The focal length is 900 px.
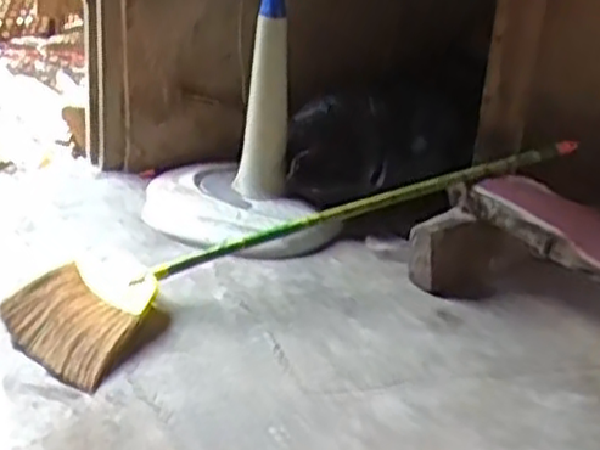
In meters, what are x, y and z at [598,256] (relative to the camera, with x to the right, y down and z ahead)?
(0.434, 0.045, 1.298)

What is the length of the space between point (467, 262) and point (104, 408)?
2.040 ft

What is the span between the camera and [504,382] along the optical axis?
1.266 m

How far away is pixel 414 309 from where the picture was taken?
1.432 meters

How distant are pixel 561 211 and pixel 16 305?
82.2 cm

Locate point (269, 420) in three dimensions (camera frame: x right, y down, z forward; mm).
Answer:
(-38, 247, 1145)

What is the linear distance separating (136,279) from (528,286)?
2.018 feet

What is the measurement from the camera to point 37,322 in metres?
1.288

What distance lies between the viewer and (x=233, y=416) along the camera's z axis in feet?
3.760

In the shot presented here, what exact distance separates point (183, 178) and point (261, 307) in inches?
16.92

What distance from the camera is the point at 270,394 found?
1.187 meters

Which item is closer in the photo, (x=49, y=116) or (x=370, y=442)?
(x=370, y=442)

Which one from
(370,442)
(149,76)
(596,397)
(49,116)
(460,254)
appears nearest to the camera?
(370,442)

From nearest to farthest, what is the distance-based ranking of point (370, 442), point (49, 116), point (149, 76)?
point (370, 442) < point (149, 76) < point (49, 116)

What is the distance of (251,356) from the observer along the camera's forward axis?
126.9 cm

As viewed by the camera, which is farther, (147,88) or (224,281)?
(147,88)

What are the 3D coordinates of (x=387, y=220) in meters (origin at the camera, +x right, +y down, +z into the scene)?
(0.151, -0.007, 1.539)

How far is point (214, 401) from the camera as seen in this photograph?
1.169 m

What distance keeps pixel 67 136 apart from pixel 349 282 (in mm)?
1079

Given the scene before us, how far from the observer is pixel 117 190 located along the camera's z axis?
5.788 ft

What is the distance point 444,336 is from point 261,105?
0.508 m

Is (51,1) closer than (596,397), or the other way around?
(596,397)

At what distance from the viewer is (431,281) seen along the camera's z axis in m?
1.468
